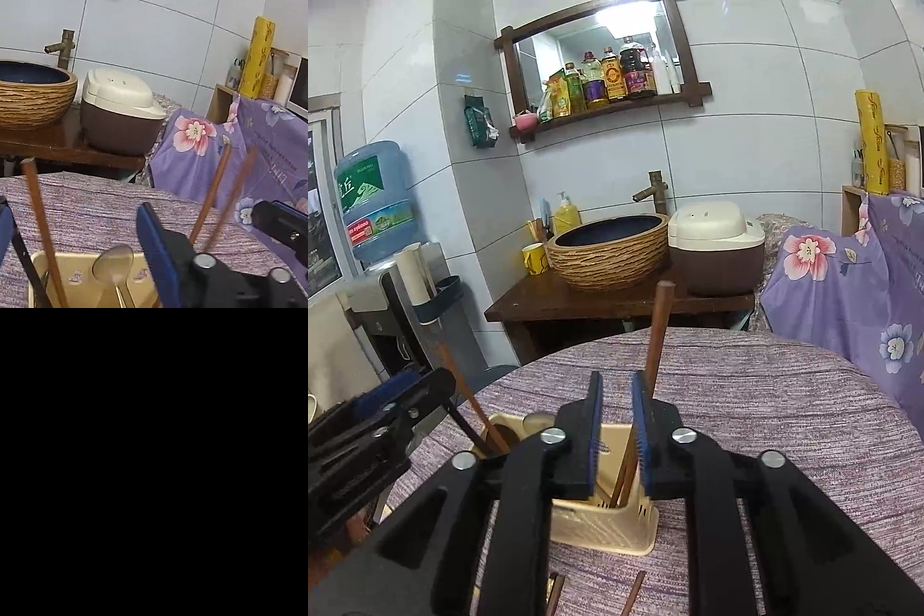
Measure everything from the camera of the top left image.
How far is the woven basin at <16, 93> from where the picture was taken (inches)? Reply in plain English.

The woven basin at <16, 93> lies at roughly 23.9 inches from the camera.

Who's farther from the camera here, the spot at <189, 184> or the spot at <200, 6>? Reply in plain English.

Comparing the spot at <189, 184> with the spot at <200, 6>, the object at greater depth is the spot at <200, 6>.

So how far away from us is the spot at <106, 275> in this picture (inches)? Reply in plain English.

The spot at <106, 275> is at a depth of 7.7 inches.

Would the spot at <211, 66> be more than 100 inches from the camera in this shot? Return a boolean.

false

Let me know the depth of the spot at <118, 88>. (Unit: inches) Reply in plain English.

The z-distance from the camera to the spot at <118, 88> is 26.0 inches.

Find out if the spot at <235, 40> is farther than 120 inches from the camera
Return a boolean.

false

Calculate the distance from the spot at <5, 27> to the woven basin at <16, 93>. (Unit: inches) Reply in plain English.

The actual distance between the spot at <5, 27> and the woven basin at <16, 93> is close to 18.9 inches.

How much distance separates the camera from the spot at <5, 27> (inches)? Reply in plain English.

Seen from the camera, the spot at <5, 27> lies at a depth of 33.9 inches.

